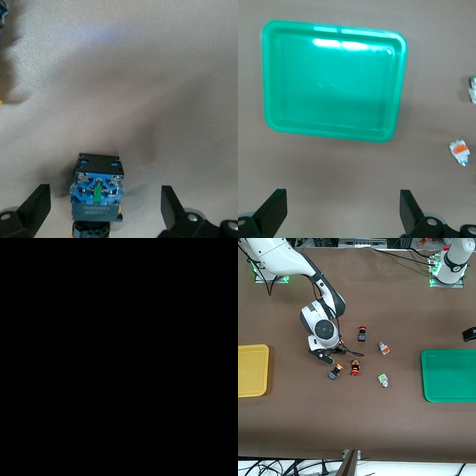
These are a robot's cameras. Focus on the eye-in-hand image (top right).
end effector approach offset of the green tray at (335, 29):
280 mm.
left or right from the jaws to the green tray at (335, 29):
Left.
